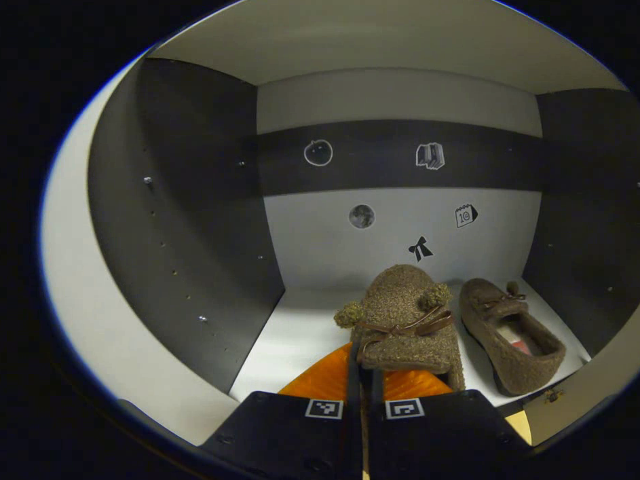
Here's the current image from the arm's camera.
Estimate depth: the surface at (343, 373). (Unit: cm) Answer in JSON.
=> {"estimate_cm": 9.2}
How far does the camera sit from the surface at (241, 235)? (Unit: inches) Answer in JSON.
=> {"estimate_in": 11.6}
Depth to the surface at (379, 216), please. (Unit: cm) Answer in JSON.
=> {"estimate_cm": 32.6}
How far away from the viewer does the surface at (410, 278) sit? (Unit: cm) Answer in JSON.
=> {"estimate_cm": 15.5}
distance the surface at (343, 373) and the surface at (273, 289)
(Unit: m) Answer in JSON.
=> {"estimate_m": 0.303}
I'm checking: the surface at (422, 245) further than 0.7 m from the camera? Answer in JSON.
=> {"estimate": false}
